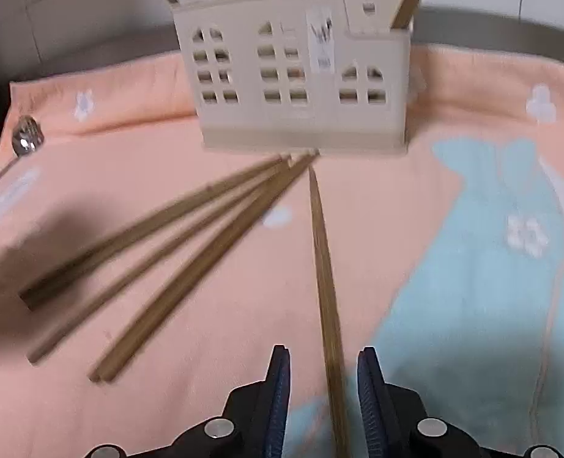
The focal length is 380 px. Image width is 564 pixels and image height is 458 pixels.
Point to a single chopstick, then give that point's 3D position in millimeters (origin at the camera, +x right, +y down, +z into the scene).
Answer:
(331, 325), at (24, 48, 182)

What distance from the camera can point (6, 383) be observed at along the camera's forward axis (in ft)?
0.577

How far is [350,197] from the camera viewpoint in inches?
10.47

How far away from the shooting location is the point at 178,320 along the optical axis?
0.199 meters

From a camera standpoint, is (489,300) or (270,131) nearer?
(489,300)

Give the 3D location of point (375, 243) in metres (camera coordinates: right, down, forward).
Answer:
(0.057, 0.009, 0.227)

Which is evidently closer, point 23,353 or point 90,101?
point 23,353

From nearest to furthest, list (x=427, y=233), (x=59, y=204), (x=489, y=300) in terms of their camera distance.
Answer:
(x=489, y=300), (x=427, y=233), (x=59, y=204)

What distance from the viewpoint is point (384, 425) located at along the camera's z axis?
0.074 metres

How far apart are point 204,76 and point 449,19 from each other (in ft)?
0.785

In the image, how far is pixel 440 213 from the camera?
24.1cm

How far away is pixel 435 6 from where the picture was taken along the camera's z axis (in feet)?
1.037

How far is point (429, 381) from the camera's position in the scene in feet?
0.495

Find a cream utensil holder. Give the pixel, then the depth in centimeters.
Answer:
(297, 75), 27.7 centimeters

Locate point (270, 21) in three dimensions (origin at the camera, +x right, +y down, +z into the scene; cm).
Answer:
(-1.2, -15.6, 25.1)

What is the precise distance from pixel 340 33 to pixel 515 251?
0.634 ft

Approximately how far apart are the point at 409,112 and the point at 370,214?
0.569ft

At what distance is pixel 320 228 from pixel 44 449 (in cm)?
21.3

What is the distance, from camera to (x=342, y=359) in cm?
16.8
